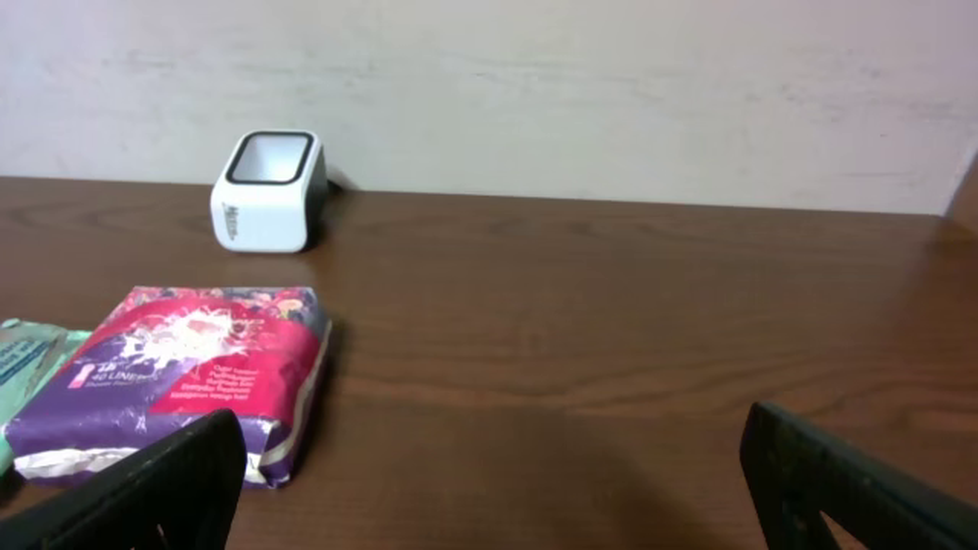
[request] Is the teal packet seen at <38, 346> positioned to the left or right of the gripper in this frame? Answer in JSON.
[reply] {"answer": "left"}
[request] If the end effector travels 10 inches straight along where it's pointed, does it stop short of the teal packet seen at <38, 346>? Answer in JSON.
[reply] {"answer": false}
